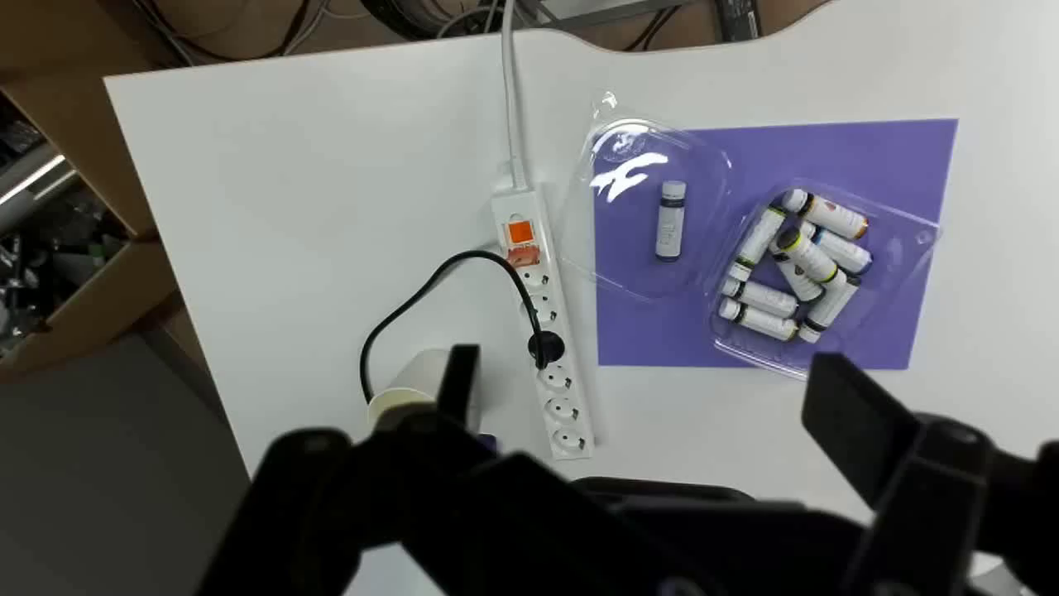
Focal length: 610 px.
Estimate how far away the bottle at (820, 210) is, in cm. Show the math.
Actual size ~ 8.7 cm
Endpoints: (783, 194), (865, 231)
Size in pixels = sqrt((865 - 783)**2 + (231 - 194)**2) = 90 px
Distance from the camera = focal length * actual size / size in pixels = 610 * 8.7 / 90 = 59.0 cm
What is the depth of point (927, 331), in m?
0.630
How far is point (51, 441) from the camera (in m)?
1.530
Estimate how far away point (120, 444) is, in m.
1.669
